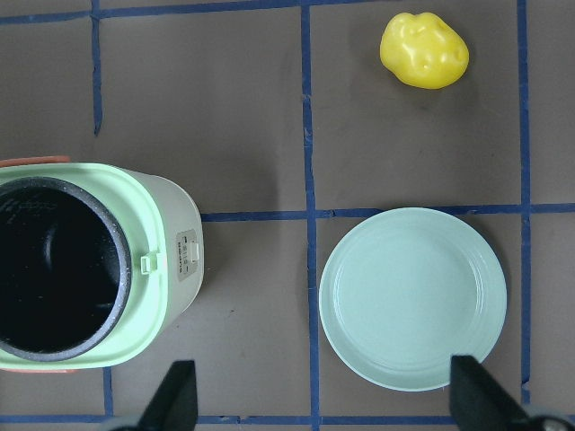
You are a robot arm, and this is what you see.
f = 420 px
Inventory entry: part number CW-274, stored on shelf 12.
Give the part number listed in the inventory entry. CW-274
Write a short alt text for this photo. A top-down view of a dark surface marked with a blue grid, holding an open cooker, a round plate and a yellow object.
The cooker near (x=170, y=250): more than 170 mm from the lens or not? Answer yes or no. yes
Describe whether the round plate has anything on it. It is empty
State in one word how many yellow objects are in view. One
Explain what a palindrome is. A palindrome is a word or phrase that reads the same forwards and backwards.
